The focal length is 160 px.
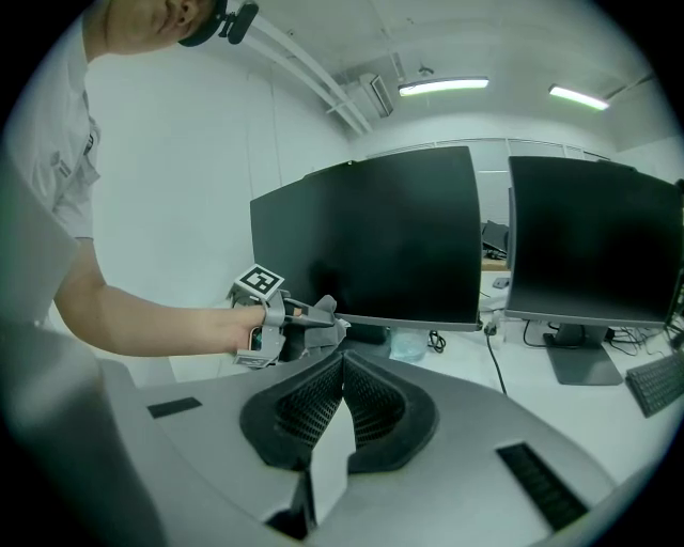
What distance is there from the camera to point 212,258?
858 mm

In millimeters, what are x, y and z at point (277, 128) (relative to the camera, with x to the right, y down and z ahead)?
(-630, -1406, 1188)

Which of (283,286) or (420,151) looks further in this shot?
(283,286)

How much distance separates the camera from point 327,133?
191.1 centimetres

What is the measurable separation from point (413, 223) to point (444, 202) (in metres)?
0.06

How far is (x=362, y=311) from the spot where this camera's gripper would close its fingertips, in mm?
217

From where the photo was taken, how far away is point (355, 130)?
94.05 inches

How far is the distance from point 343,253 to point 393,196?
0.14m

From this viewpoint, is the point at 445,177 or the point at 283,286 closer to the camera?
the point at 445,177

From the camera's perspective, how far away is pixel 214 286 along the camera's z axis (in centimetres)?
87.0

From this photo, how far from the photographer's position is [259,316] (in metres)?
0.23

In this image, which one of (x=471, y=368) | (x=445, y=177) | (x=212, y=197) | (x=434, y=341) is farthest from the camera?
(x=212, y=197)

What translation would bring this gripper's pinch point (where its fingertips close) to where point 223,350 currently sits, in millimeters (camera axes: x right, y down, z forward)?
(-169, 62, 89)

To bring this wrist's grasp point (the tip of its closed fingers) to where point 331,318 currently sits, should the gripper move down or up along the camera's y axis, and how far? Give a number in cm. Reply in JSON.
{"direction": "down", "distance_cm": 3.5}

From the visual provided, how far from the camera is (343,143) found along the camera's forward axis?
7.594 ft

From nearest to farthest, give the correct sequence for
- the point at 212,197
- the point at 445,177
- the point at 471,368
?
the point at 445,177, the point at 471,368, the point at 212,197

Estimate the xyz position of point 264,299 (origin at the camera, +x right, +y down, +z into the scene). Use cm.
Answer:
(-12.0, 4.0, 23.4)

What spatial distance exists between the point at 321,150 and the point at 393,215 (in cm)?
218.2

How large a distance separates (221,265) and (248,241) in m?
0.26

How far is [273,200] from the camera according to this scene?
1.252ft

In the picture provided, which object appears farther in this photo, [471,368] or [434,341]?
[434,341]

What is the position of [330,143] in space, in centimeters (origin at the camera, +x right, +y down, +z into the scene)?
(-17.1, -190.1, 198.3)

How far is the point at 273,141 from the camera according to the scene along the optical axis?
1.17 m

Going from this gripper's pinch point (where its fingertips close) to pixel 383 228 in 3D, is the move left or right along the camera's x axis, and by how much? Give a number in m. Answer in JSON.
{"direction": "right", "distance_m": 0.079}

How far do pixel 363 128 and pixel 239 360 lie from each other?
3435 mm

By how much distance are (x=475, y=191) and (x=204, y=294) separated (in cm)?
125.5

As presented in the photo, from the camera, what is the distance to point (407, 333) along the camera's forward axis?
0.33m
